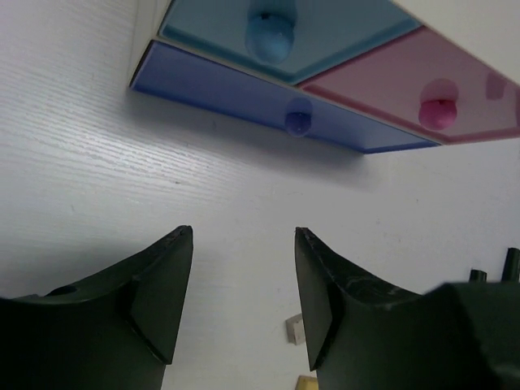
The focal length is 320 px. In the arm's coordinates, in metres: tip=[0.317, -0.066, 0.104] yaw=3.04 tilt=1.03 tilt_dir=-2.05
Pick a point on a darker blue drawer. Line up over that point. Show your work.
Darker blue drawer: at (172, 73)
Where the gripper would land: (179, 225)
Gap right in the image ~ -0.022 m
Gap up in the image ~ 0.087 m
Image right, in the arm's axes = (cos(yaw), sin(yaw)) = (cos(3.04), sin(3.04)) = (-0.995, 0.101)
Image up, in the arm's axes = (-sin(yaw), cos(yaw)) = (-0.101, -0.995)
Move = gap right * image right + gap up * image up = -0.022 * (-0.995, 0.101) + 0.087 * (-0.101, -0.995) = (0.013, -0.089) m
Goal = tip + move = (0.317, -0.066) + (0.013, -0.089) = (0.330, -0.155) m
Length of the move = sqrt(0.013**2 + (-0.089)**2) = 0.090 m
Lined up already (within 0.02 m)? 0.090 >= 0.02, so no
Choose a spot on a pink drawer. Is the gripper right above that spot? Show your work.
Pink drawer: at (418, 83)
Where the gripper would land: (179, 225)
Gap right in the image ~ 0.073 m
Gap up in the image ~ 0.073 m
Image right, in the arm's axes = (cos(yaw), sin(yaw)) = (cos(3.04), sin(3.04)) = (-0.995, 0.101)
Image up, in the arm's axes = (-sin(yaw), cos(yaw)) = (-0.101, -0.995)
Move = gap right * image right + gap up * image up = 0.073 * (-0.995, 0.101) + 0.073 * (-0.101, -0.995) = (-0.080, -0.065) m
Goal = tip + move = (0.317, -0.066) + (-0.080, -0.065) = (0.237, -0.131) m
Length of the move = sqrt((-0.080)**2 + (-0.065)**2) = 0.103 m
Lined up (within 0.02 m)? 0.103 >= 0.02, so no
